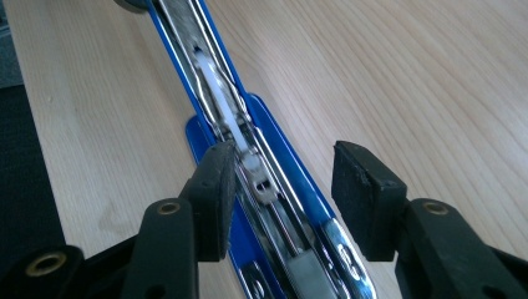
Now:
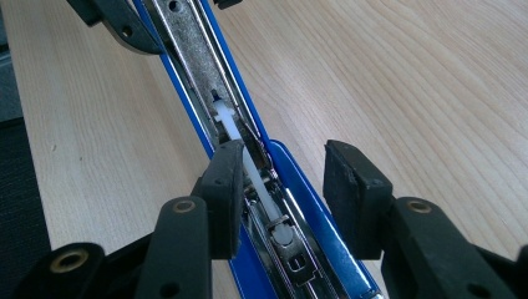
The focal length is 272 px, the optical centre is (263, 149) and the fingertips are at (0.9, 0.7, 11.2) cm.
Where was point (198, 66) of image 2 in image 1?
[180, 20]
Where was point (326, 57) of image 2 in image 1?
[304, 23]
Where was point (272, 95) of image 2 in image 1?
[252, 56]
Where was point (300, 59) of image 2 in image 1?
[280, 24]
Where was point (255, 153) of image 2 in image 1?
[231, 99]
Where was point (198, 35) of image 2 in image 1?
out of view
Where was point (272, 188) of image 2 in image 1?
[245, 130]
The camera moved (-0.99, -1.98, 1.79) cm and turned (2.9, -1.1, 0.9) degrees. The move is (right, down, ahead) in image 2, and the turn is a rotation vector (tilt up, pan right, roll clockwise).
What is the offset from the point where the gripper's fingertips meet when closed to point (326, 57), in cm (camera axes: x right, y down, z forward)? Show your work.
Same point in image 1: (304, 23)
Lens distortion: small
Without the rotation = (304, 23) rotated by (-2.9, 1.1, -0.9) degrees = (307, 38)
Disparity in x = 307 - 326 = -19 px
Pixels from centre = 307 - 263 = 44 px
Depth = (focal length × move right - pixels from centre × move ahead) / disparity = (272 × (-0.99) - 44 × 1.79) / (-19) = (-269.28 - 78.76) / (-19) = -348.04 / (-19) = 18.3 cm
Right of the camera = (x - centre x) × depth / focal length = (326 - 263) × 18.3 / 272 = 4.2 cm
Down from the camera = (y - centre y) × depth / focal length = (57 - 149) × 18.3 / 272 = -6.2 cm
Offset = (right, down, depth) - fingertips = (4.2, -6.2, 18.3) - (0.9, 0.7, 11.2) = (3.3, -6.9, 7.1) cm
Between the fingers? no
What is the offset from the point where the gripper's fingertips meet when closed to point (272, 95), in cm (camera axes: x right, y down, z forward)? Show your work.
Same point in image 1: (252, 56)
Lens distortion: small
Without the rotation = (252, 56) rotated by (-2.9, 1.1, -0.9) degrees = (256, 71)
Disparity in y = 71 - 95 = -24 px
Pixels from centre = 71 - 149 = -78 px
Depth = (focal length × move down - pixels from centre × move ahead) / disparity = (272 × (-1.98) - (-78) × 1.79) / (-24) = (-538.56 - (-139.62)) / (-24) = -398.94 / (-24) = 16.6 cm
Right of the camera = (x - centre x) × depth / focal length = (272 - 263) × 16.6 / 272 = 0.5 cm
Down from the camera = (y - centre y) × depth / focal length = (95 - 149) × 16.6 / 272 = -3.3 cm
Offset = (right, down, depth) - fingertips = (0.5, -3.3, 16.6) - (0.9, 0.7, 11.2) = (-0.4, -4.0, 5.4) cm
Between the fingers? no
